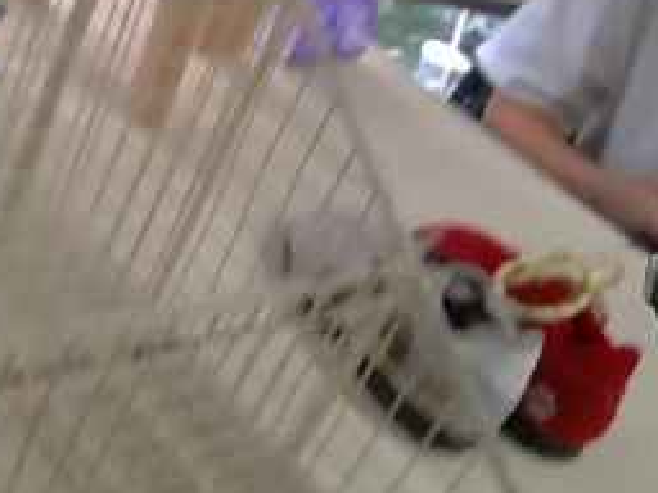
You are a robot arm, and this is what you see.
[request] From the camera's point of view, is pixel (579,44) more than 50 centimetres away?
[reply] yes
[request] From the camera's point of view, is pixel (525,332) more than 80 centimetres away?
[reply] no
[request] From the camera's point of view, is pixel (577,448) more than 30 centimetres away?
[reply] yes
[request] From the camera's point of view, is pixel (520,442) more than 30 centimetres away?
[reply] yes
